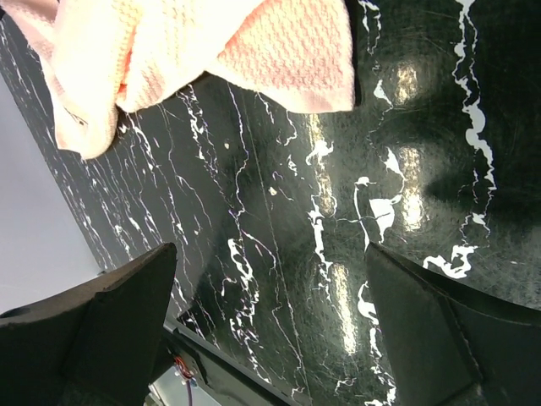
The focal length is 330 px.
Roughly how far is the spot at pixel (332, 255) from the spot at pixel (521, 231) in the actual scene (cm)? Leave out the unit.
10.7

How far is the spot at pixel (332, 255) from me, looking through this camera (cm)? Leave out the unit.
21.8

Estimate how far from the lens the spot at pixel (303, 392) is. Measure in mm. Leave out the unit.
338

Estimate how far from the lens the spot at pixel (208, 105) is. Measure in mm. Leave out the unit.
235

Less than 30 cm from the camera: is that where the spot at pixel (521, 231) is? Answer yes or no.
yes

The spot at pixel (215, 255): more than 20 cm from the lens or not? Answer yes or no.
yes

